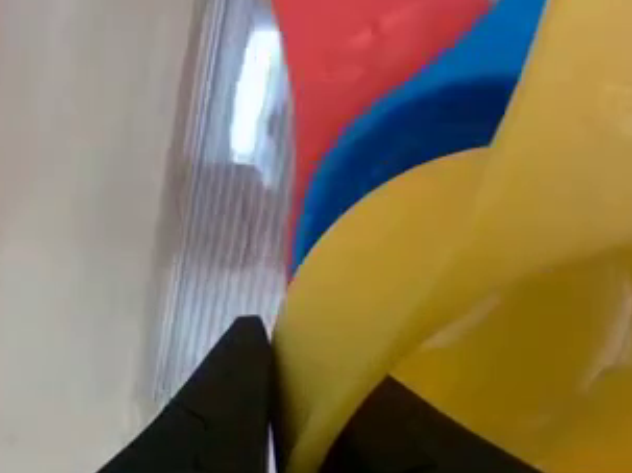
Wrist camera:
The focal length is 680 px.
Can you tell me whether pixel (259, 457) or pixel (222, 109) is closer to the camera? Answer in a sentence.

That would be pixel (259, 457).

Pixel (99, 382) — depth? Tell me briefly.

0.21 m, roughly.

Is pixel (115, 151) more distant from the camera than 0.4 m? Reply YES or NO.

NO

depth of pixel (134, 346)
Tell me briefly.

Somewhere near 0.21 m.

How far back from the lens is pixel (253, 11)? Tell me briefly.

About 0.19 m from the camera.

